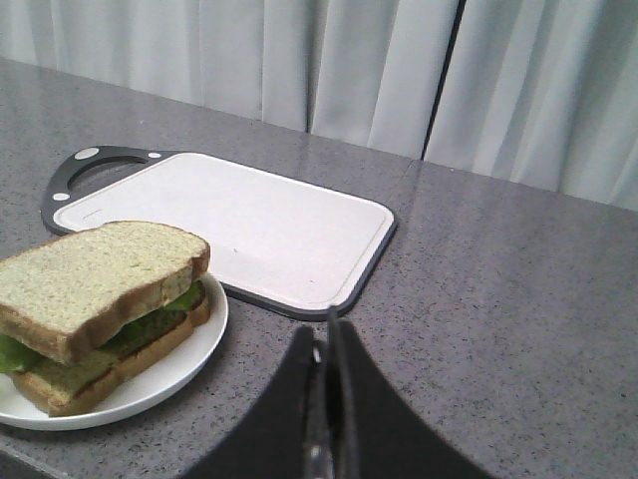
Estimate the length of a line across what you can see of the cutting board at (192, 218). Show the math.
Physical size ≈ 36.2 cm
Edges: (51, 178), (371, 270)
Size in the image = √((371 - 51)² + (270 - 178)²) = 333 px
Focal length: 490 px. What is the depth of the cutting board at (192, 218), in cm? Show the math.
Distance = focal length · physical size / size in the image = 490 · 36.2 / 333 = 53.3 cm
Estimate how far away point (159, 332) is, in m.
0.338
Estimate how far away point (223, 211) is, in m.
0.540
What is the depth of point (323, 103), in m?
0.805
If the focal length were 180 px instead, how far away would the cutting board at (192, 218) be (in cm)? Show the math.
Distance = focal length · physical size / size in the image = 180 · 36.2 / 333 = 19.6 cm
